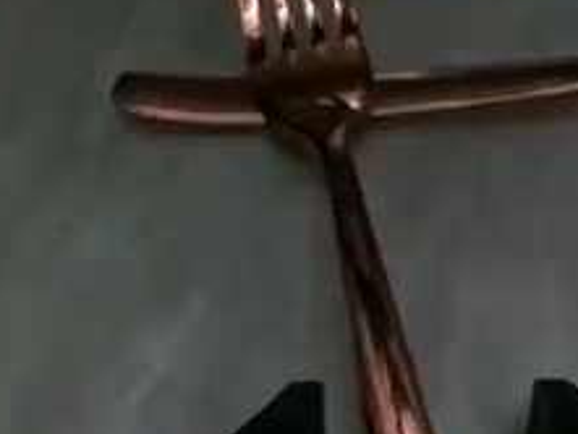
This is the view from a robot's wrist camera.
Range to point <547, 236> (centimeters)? Approximately 12.7 cm.
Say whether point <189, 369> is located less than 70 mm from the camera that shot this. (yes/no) No.
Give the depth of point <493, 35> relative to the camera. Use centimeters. Roughly 15.8 cm from the viewpoint.
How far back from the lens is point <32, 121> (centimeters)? Point <32, 121> sits about 15.5 cm away.
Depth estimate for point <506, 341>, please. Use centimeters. Close to 11.7 cm.
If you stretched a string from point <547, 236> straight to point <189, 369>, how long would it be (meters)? I get 0.057 m.
